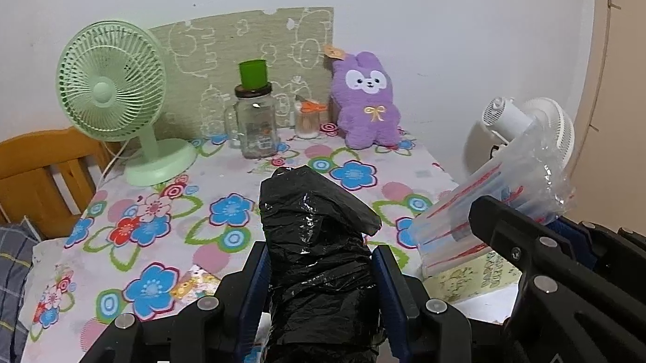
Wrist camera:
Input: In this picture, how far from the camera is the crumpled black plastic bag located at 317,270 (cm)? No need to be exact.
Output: 10 cm.
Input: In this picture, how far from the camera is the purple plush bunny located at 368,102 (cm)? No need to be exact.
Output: 57 cm.
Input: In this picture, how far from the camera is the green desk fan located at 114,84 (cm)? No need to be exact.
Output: 34 cm.
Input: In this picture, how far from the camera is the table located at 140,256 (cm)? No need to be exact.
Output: 35 cm.
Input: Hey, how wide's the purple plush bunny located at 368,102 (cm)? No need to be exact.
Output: 12 cm.
